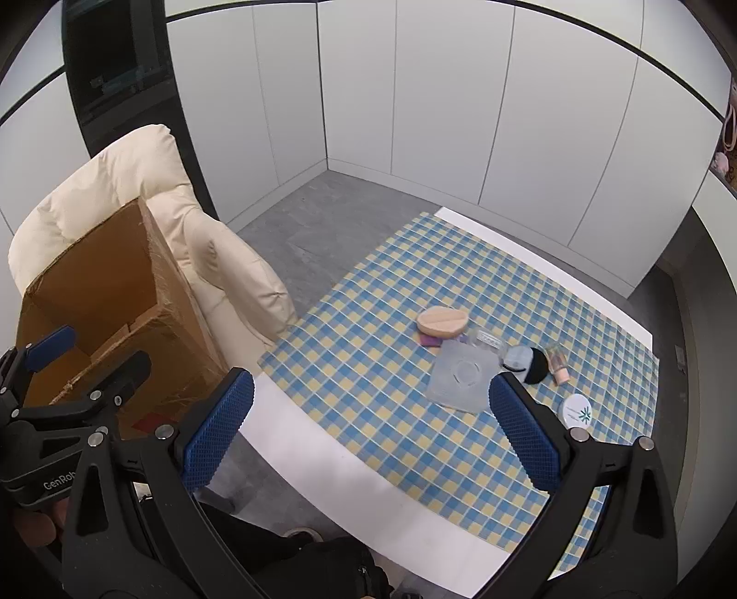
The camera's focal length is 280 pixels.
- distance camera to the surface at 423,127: 109.6 centimetres
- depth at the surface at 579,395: 29.3 centimetres
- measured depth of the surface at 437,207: 133.6 centimetres
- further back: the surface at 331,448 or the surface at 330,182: The surface at 330,182
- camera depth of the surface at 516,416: 8.1 centimetres
